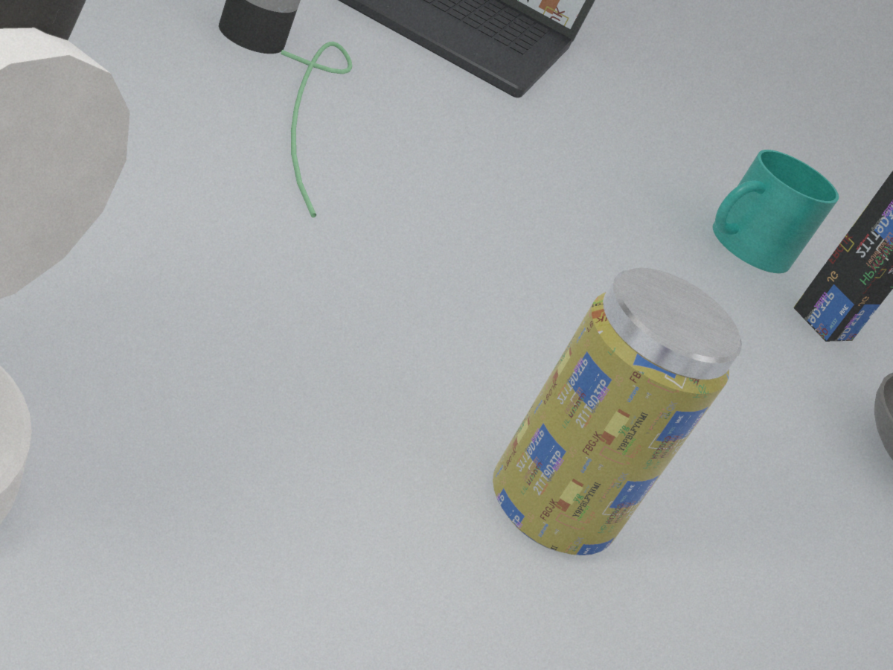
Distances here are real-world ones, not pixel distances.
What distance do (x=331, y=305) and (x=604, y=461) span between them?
0.754 feet

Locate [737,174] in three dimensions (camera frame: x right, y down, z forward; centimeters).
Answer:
(31.0, -17.1, 119.8)

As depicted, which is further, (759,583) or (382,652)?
(759,583)

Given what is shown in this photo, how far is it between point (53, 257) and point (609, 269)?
571 mm

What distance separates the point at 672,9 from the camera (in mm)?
1596

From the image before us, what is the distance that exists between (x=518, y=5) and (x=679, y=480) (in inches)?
28.92

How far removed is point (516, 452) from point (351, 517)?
0.100 m

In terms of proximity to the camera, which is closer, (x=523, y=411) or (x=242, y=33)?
(x=523, y=411)

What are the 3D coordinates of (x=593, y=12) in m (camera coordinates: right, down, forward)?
(0.188, -0.413, 1.440)

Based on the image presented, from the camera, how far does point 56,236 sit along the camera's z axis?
0.417 meters

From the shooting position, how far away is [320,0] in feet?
3.666

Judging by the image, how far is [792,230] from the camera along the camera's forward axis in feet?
3.318

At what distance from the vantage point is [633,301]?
567mm

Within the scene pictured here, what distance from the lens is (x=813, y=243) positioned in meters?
1.135

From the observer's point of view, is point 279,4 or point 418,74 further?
point 418,74

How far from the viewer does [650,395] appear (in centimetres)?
56.1

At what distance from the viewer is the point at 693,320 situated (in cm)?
57.7
